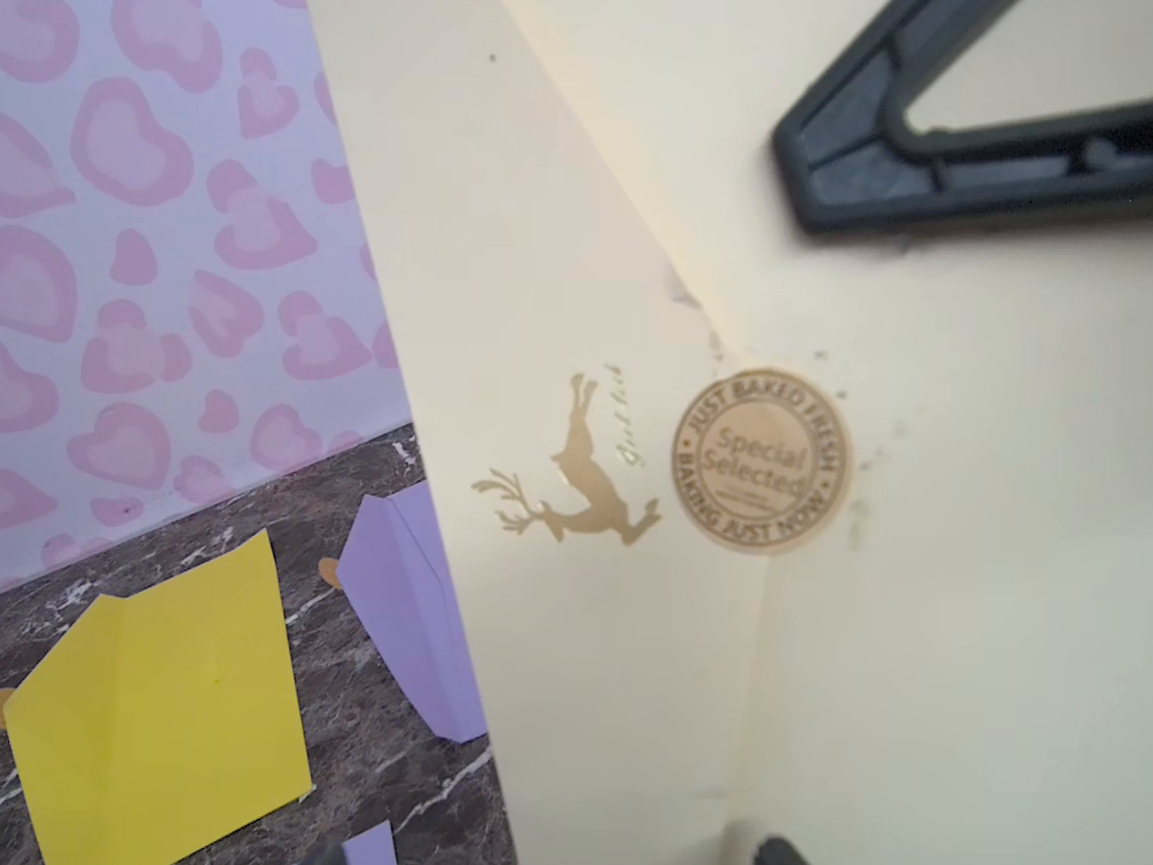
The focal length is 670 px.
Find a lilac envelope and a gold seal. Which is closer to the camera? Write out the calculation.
Lilac envelope: at (396, 577), depth ≈ 44.4 cm
Gold seal: at (763, 460), depth ≈ 9.6 cm
Depths: 9.6 < 44.4
Closer to the camera: gold seal
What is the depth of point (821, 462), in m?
0.094
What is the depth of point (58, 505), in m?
0.543
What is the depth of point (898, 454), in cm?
9.1
